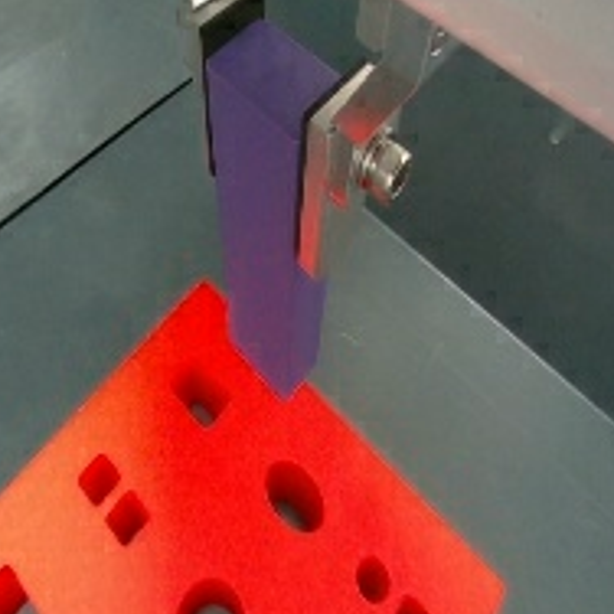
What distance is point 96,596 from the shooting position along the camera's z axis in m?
0.254

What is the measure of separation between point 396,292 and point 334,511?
17.9cm

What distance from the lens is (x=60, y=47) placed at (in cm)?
43.3

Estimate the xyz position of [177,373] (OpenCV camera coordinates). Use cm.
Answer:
(-8.2, 3.2, 31.9)

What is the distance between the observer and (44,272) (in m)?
0.394

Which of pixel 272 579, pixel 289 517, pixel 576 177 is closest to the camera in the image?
pixel 272 579

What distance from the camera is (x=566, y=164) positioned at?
0.354 meters

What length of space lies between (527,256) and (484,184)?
0.166 feet

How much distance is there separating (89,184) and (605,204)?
401 millimetres

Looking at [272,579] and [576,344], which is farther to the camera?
[576,344]

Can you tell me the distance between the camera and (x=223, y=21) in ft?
0.435

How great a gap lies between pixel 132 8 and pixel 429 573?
0.444 m

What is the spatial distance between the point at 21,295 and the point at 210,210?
0.541ft

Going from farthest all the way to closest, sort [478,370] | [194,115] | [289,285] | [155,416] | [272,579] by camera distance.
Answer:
1. [194,115]
2. [478,370]
3. [155,416]
4. [272,579]
5. [289,285]

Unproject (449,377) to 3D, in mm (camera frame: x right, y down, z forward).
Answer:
(107, 40, 402)

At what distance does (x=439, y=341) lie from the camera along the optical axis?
416mm

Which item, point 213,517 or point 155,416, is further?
point 155,416

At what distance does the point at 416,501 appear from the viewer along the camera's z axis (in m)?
0.303

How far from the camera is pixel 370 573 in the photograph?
0.961 ft

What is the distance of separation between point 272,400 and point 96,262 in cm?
18.9

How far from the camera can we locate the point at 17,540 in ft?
0.851

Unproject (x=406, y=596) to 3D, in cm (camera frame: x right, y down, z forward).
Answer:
(5.2, 11.5, 28.0)

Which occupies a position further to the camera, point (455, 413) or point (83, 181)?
point (83, 181)
